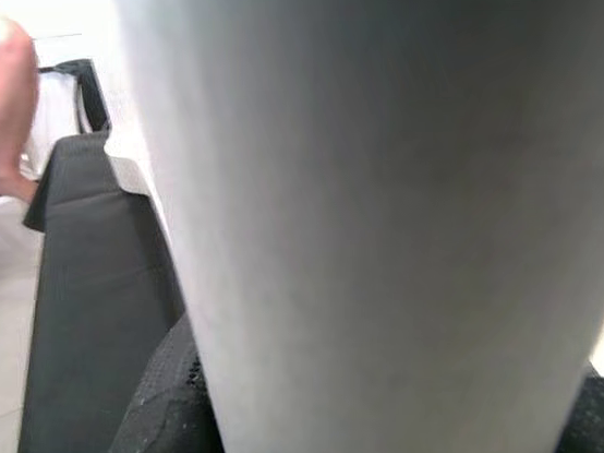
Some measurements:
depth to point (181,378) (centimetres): 6.8
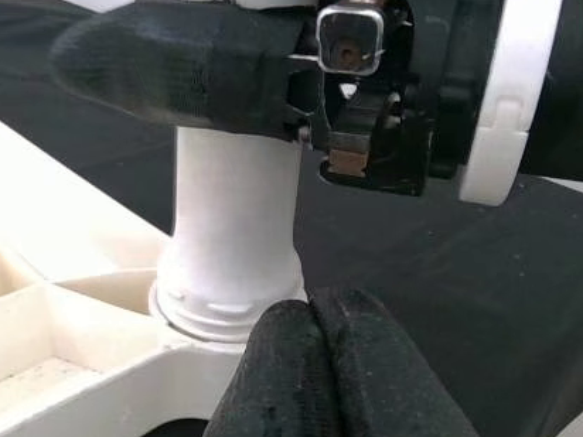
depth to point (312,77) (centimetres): 12.3
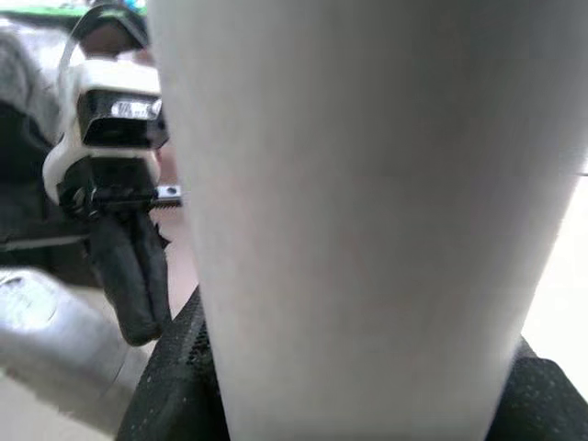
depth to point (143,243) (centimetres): 19.7
